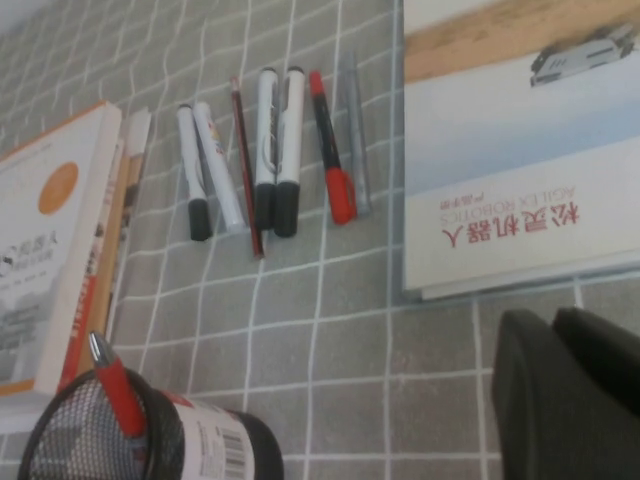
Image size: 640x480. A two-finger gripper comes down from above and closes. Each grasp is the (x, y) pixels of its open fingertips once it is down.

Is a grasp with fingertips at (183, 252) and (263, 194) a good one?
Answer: No

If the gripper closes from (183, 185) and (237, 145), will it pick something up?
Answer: Yes

